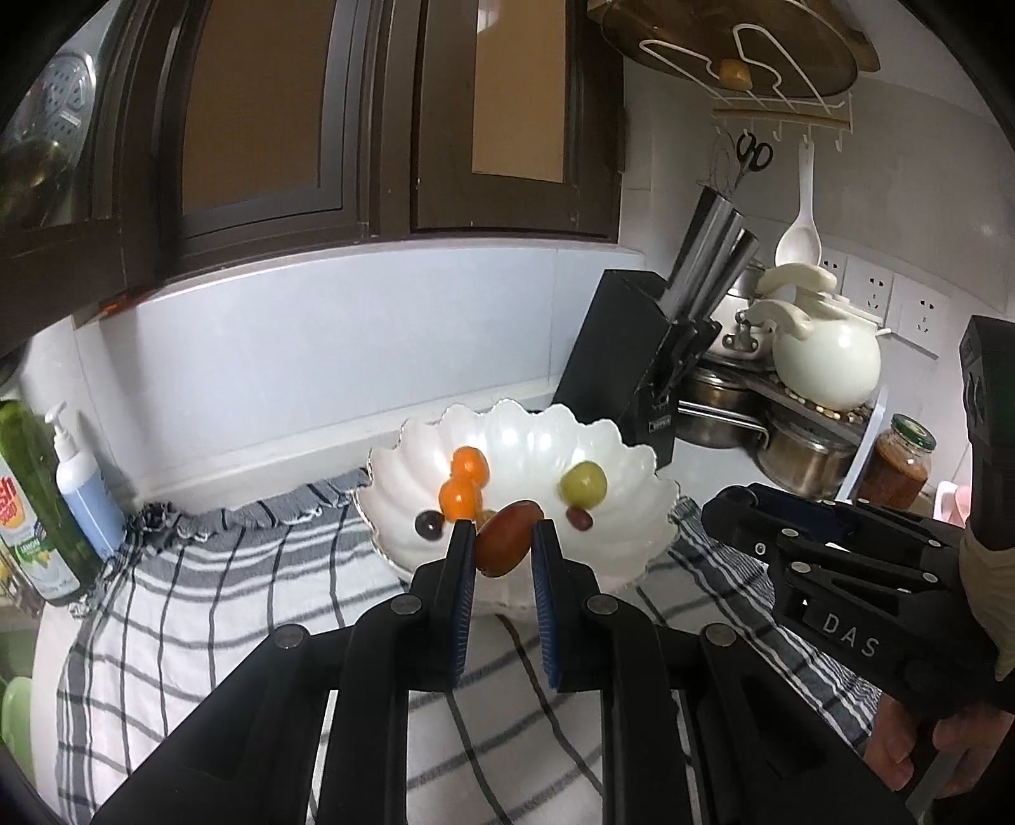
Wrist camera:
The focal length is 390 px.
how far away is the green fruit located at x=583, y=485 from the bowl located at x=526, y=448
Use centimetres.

Roughly 9.9 centimetres

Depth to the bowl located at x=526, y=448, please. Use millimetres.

Roughly 450 millimetres

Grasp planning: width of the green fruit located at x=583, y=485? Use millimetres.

Roughly 47 millimetres

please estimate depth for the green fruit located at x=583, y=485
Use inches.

Roughly 14.6 inches

